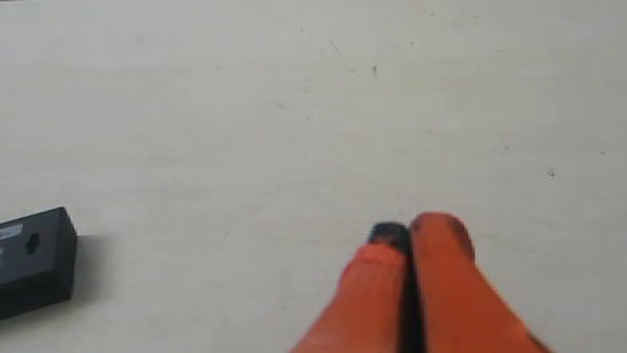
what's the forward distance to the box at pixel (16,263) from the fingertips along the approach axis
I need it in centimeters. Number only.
19.7
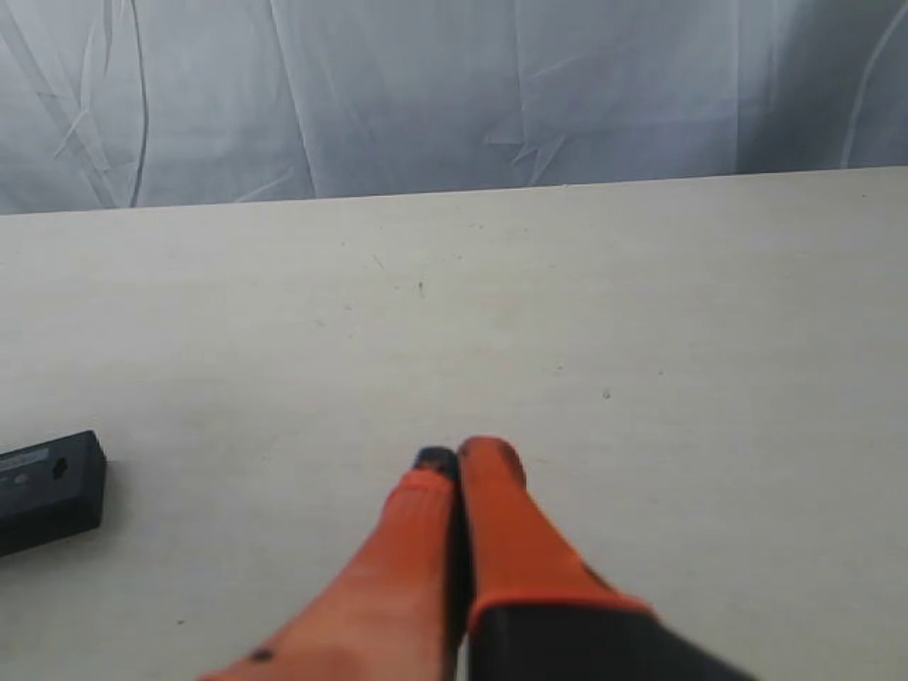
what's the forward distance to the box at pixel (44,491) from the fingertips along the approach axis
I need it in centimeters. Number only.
19.6
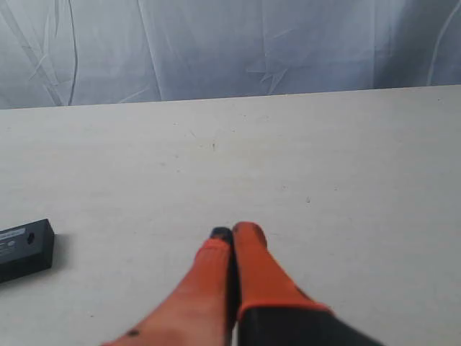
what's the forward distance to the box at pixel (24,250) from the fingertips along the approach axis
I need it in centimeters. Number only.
19.7
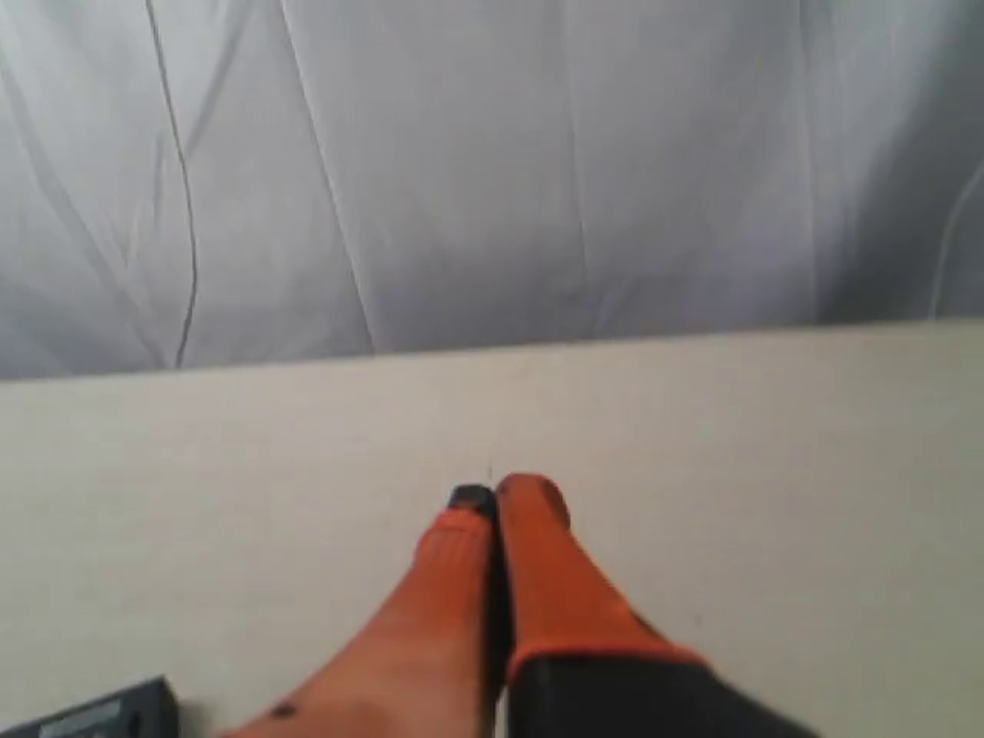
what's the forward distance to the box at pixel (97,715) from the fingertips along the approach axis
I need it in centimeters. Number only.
19.4
